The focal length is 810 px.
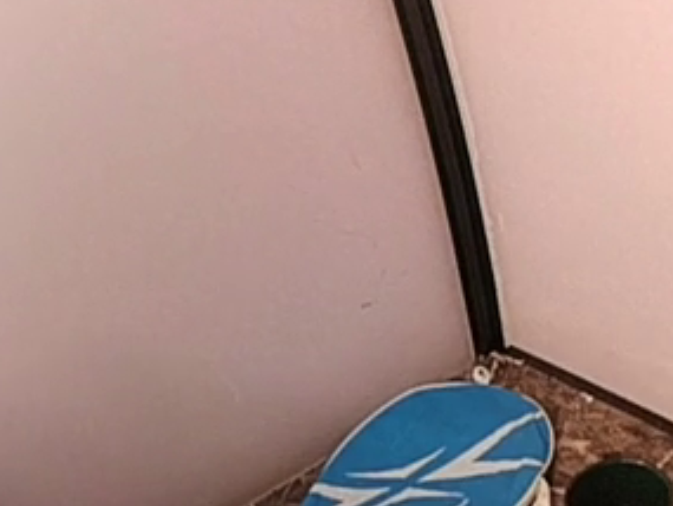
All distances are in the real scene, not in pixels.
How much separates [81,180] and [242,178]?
164mm

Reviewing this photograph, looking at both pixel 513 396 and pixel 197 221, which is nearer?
pixel 197 221

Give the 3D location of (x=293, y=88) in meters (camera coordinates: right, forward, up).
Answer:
(-0.040, 0.805, 0.164)

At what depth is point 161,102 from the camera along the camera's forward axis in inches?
28.59

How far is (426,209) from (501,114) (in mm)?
151

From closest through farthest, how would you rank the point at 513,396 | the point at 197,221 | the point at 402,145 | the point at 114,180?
the point at 114,180, the point at 197,221, the point at 513,396, the point at 402,145

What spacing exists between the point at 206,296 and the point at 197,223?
0.07m

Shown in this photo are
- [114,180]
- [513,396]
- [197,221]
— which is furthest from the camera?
[513,396]

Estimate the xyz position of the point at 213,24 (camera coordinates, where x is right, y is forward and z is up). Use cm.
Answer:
(-11.0, 74.1, 21.6)

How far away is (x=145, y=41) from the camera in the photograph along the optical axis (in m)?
0.70

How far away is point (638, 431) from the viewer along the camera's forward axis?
0.77 m

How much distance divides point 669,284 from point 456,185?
0.926ft

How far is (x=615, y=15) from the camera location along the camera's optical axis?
663mm

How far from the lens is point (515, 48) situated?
0.78 metres

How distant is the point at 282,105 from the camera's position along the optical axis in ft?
2.62

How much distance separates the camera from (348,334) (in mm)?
906

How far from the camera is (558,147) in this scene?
0.79 m

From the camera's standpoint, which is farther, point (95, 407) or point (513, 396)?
point (513, 396)

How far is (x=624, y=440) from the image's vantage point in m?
0.76

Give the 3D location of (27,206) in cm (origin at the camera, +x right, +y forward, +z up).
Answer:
(-26.9, 67.1, 4.3)

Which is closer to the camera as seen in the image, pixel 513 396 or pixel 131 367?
pixel 131 367

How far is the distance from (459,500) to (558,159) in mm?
344

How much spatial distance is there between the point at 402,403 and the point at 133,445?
292mm
